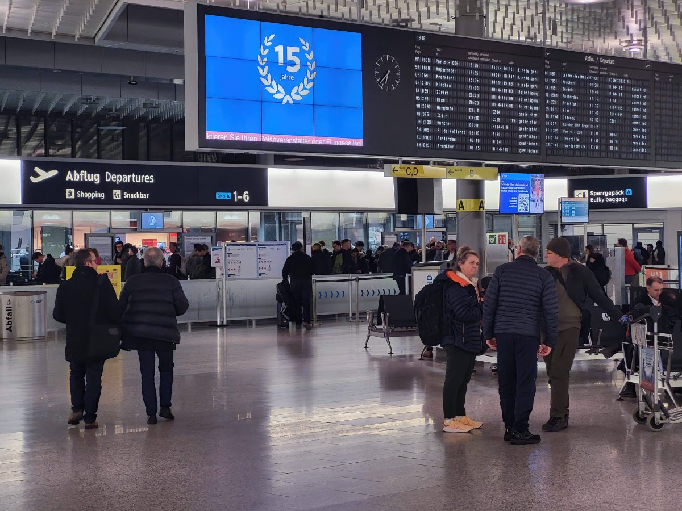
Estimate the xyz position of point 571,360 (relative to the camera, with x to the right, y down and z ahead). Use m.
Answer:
(2.08, 0.95, 8.41)

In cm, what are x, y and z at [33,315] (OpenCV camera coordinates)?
(-609, 120, 1845)

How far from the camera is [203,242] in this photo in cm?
2666

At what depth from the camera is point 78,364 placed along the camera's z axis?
8852 millimetres

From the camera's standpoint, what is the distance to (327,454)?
7391 millimetres

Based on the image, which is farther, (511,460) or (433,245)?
(433,245)

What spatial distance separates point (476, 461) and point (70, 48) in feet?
55.8

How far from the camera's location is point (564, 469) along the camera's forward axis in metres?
6.66

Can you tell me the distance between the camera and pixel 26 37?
60.6ft

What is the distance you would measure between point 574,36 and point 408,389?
32.2ft

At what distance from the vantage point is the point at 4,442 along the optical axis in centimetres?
813

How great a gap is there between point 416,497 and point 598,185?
28.6m

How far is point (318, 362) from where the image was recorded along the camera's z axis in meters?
13.8

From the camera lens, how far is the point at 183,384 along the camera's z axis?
38.3 feet

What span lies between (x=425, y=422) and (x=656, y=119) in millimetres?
8365

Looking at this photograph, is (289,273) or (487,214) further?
(487,214)

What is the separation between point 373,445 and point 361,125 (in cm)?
558

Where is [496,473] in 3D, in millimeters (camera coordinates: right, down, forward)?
(1100, 1542, 6586)

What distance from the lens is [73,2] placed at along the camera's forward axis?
53.8ft

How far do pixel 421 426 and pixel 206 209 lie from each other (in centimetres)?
1845

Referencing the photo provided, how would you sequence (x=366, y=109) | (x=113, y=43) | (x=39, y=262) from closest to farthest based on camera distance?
(x=366, y=109), (x=113, y=43), (x=39, y=262)

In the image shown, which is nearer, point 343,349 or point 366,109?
point 366,109

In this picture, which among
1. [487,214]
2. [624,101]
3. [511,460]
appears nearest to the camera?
[511,460]
